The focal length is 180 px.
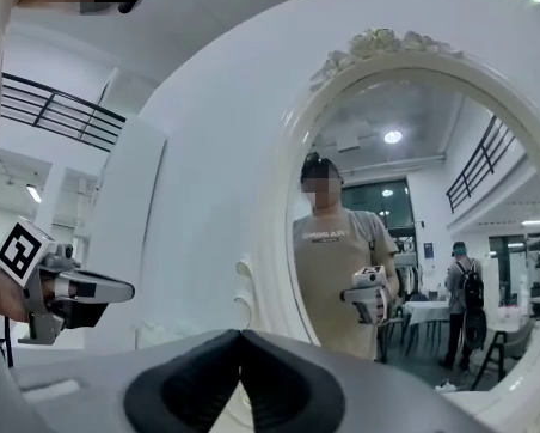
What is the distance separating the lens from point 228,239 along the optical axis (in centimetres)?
43.8

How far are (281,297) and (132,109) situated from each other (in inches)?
175.55

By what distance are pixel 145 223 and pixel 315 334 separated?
0.895 m

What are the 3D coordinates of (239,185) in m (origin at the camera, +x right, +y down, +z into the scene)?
(-0.079, -0.081, 0.471)

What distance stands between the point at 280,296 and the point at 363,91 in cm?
44.1

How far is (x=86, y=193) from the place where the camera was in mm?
2423

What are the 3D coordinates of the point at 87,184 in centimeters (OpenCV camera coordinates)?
(-317.3, -68.7, 226.2)

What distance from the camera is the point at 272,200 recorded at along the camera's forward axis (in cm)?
32.7

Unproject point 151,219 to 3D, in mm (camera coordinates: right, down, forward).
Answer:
(-585, 2, 778)

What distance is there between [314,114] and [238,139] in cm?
26.5

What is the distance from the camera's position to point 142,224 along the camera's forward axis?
76.5cm

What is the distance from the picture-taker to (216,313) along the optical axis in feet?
1.280

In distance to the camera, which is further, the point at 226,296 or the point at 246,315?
the point at 226,296

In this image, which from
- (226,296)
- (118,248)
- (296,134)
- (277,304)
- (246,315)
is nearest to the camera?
(277,304)

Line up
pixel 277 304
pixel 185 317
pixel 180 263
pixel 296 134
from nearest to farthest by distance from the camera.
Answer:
pixel 277 304
pixel 296 134
pixel 185 317
pixel 180 263

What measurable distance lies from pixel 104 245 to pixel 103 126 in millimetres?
3331

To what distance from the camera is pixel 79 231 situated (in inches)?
31.05

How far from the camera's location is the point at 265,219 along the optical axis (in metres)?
0.321

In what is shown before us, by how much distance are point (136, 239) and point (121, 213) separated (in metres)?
0.149

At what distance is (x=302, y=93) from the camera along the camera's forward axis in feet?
1.165

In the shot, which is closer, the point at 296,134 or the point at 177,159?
the point at 296,134

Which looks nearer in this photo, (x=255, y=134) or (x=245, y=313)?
(x=245, y=313)

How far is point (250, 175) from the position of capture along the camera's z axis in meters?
0.461
